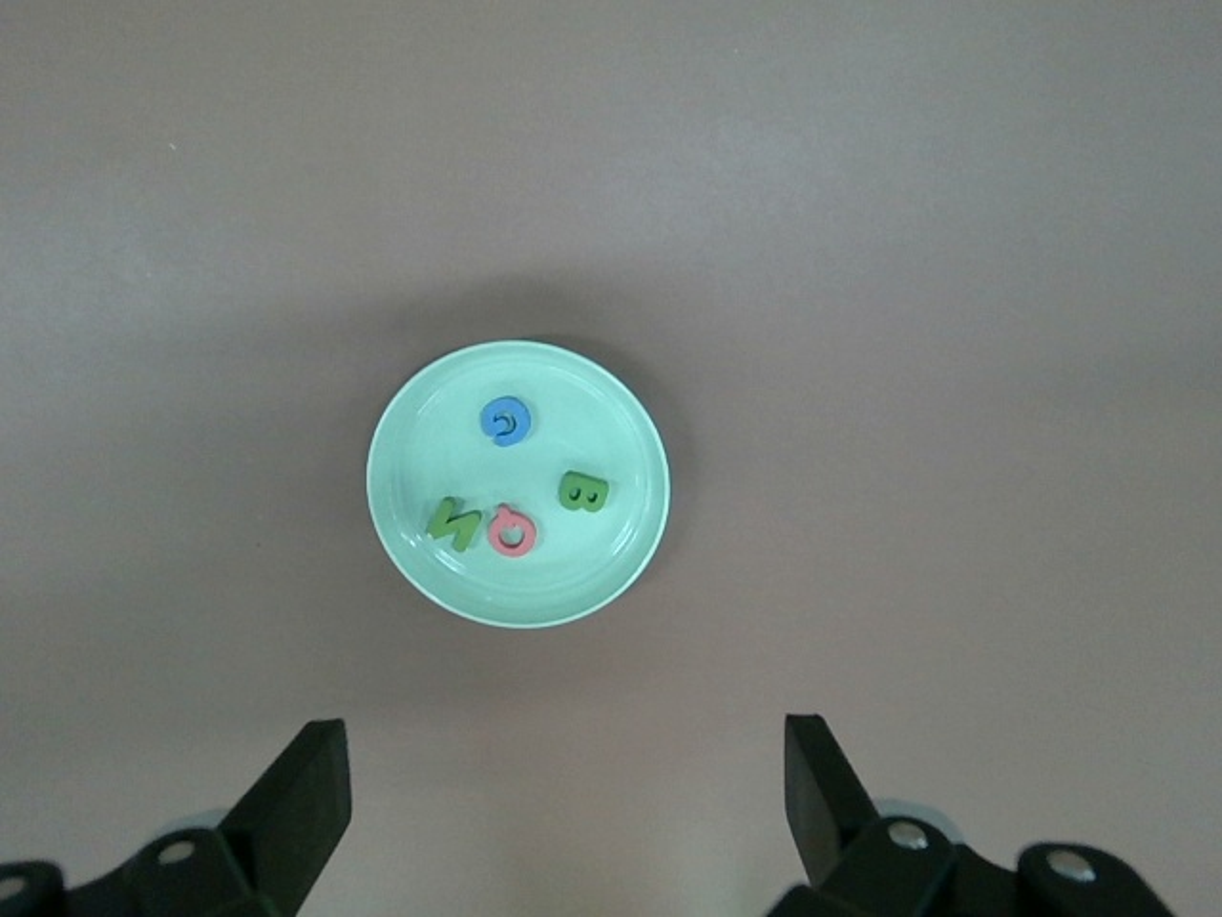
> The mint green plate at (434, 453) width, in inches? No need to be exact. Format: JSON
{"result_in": 8}
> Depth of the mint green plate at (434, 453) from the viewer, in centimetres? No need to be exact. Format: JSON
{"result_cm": 50}
